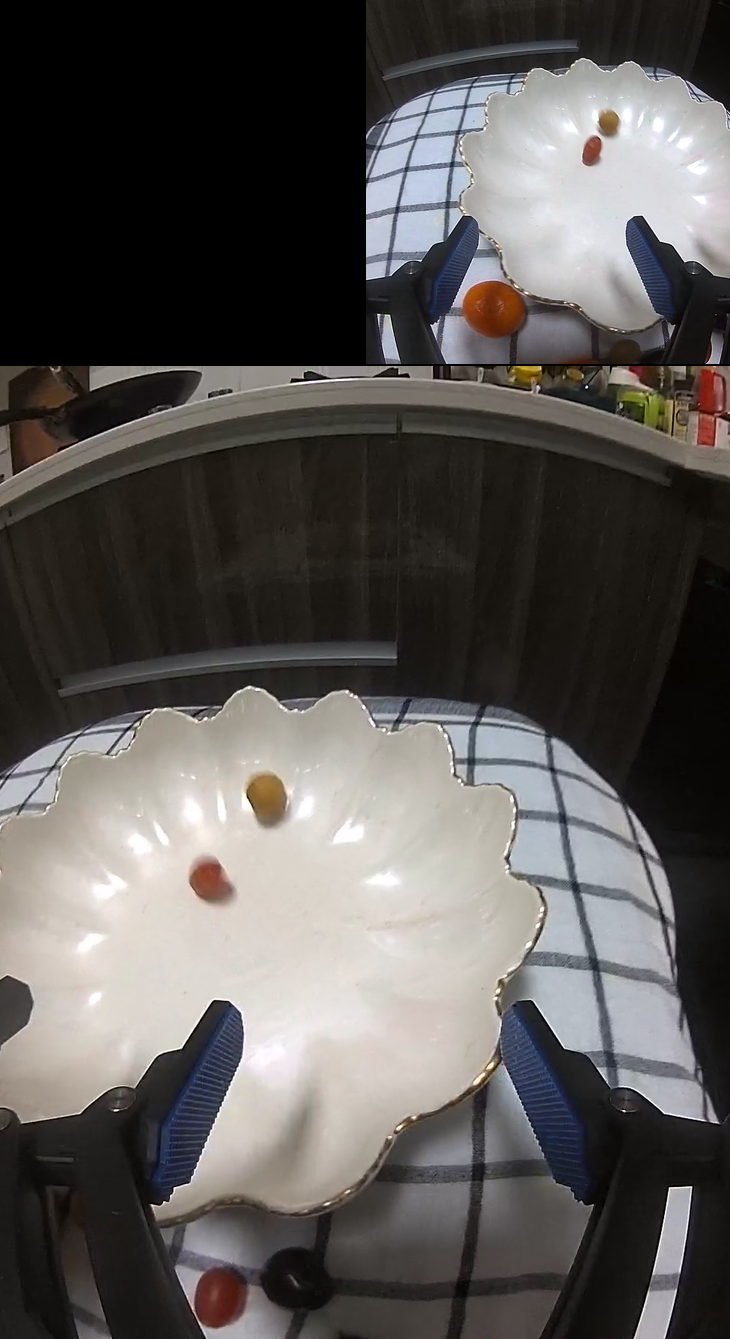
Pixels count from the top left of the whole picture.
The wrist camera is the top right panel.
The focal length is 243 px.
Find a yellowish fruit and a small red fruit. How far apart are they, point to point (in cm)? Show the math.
Yellowish fruit: at (608, 122), depth ≈ 27.2 cm
Small red fruit: at (591, 150), depth ≈ 24.4 cm
Gap in the image plane ≈ 4.1 cm
Depth gap = 27.2 - 24.4 = 2.8 cm
Straight-line distance = sqrt(gap in the image plane^2 + depth gap^2) = sqrt(4.1^2 + 2.8^2) = 5.0 cm
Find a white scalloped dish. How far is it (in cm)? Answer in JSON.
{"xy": [555, 222], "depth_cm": 20.9}
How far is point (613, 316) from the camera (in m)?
0.12
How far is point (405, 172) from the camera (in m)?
0.25
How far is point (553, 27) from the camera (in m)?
0.58
